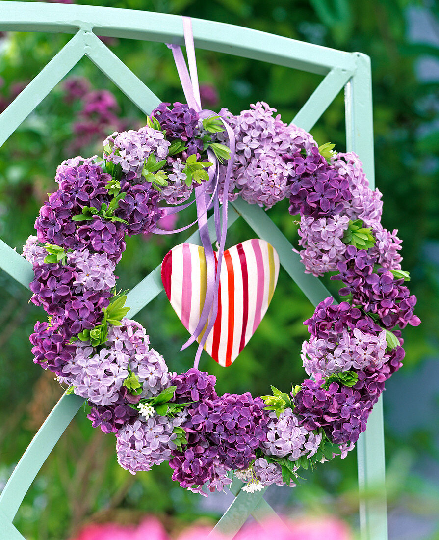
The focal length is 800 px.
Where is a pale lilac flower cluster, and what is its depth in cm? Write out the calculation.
Location: (264, 154)
Endpoints: (260, 205), (266, 103)
Size in pixels = sqrt((266 - 260)**2 + (205 - 103)**2) = 102 px
Actual size ~ 9.2 cm
Depth = focal length * actual size / size in pixels = 800 * 9.2 / 102 = 72.2 cm
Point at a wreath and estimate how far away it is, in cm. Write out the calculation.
Location: (191, 394)
Endpoints: (129, 131), (314, 465)
Size in pixels = sqrt((314 - 129)**2 + (465 - 131)**2) = 382 px
Actual size ~ 33.6 cm
Depth = focal length * actual size / size in pixels = 800 * 33.6 / 382 = 70.4 cm
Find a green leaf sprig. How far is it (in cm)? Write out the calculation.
Location: (162, 403)
Endpoints: (130, 404), (192, 402)
Size in pixels = sqrt((192 - 130)**2 + (404 - 402)**2) = 62 px
Actual size ~ 5.2 cm
Depth = focal length * actual size / size in pixels = 800 * 5.2 / 62 = 67.1 cm
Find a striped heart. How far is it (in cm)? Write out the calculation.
Location: (232, 292)
Endpoints: (161, 273), (268, 306)
Size in pixels = sqrt((268 - 161)**2 + (306 - 273)**2) = 112 px
Actual size ~ 10.4 cm
Depth = focal length * actual size / size in pixels = 800 * 10.4 / 112 = 74.3 cm
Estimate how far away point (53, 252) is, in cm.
66.8
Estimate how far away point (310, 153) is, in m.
0.738
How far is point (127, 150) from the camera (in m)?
0.679
